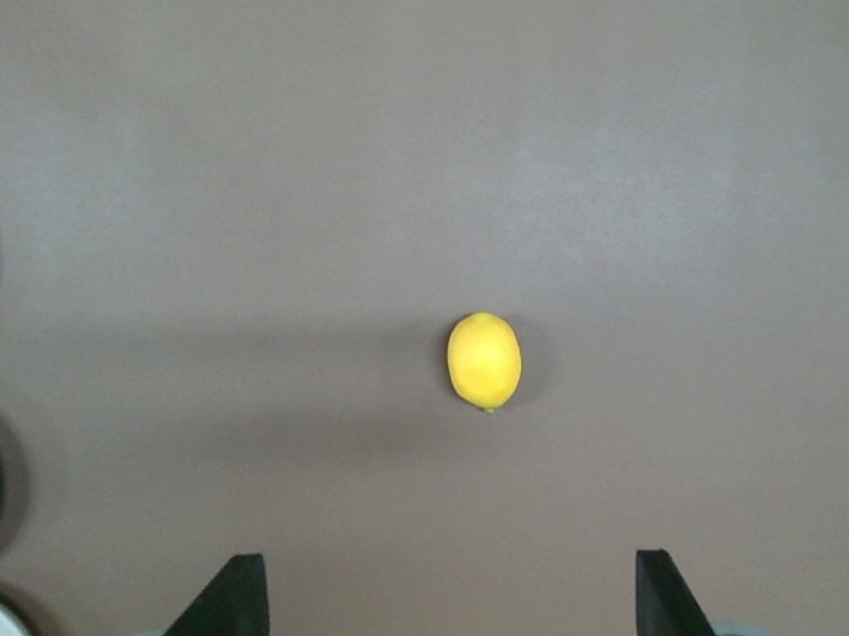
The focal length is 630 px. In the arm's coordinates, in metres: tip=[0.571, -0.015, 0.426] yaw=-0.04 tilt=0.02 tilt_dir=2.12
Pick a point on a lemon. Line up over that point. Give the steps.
Lemon: pixel (484, 362)
Going straight down, the gripper lands at: (480, 360)
Offset right in the picture ≈ 0.003 m
Offset up in the picture ≈ -0.003 m
Picture right, in the arm's axes = (cos(yaw), sin(yaw)) = (cos(-0.04), sin(-0.04)) = (0.999, -0.040)
Picture up, in the arm's axes = (-sin(yaw), cos(yaw)) = (0.040, 0.999)
Move = offset right × picture right + offset up × picture up = 0.003 × (0.999, -0.040) + (-0.003) × (0.040, 0.999) = (0.003, -0.003) m
Goal = tip + move = (0.571, -0.015) + (0.003, -0.003) = (0.574, -0.018) m
Distance to move = √(0.003² + (-0.003)²) = 0.004 m
Already lined up (within 0.02 m)? 0.004 < 0.02, so yes
